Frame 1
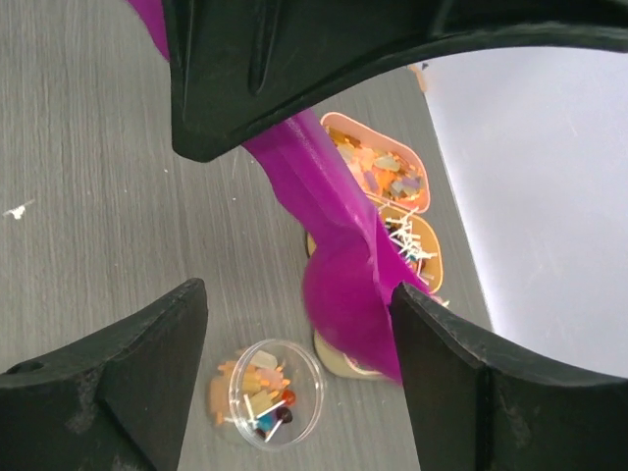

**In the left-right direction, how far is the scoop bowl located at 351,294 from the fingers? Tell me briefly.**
Best guess: 0.8 in right.

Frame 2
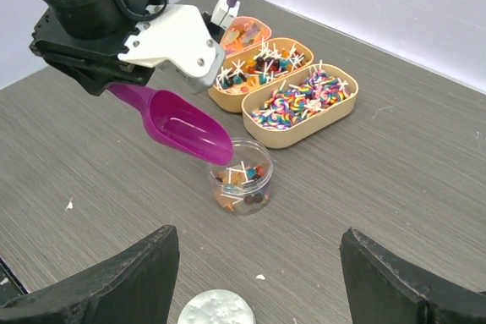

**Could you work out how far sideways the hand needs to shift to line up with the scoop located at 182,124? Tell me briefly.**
3.7 in left, more or less.

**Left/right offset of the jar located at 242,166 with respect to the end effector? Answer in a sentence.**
My estimate is 1.1 in left.

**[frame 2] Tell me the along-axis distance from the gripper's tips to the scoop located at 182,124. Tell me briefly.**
Around 10.1 in to go.

